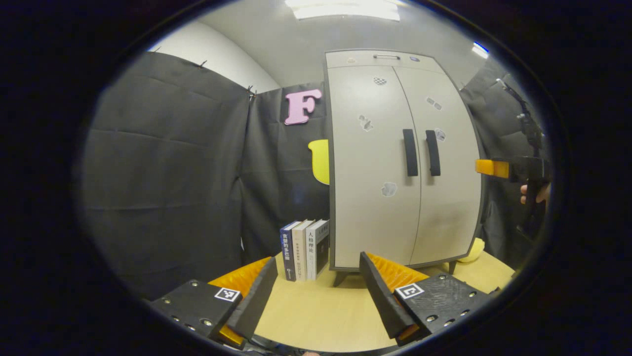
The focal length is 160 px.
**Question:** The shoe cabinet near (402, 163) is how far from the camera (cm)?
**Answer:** 43.0 centimeters

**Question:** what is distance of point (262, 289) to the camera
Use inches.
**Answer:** 3.6 inches

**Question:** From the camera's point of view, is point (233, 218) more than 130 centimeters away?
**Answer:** No

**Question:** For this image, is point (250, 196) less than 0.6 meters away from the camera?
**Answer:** No

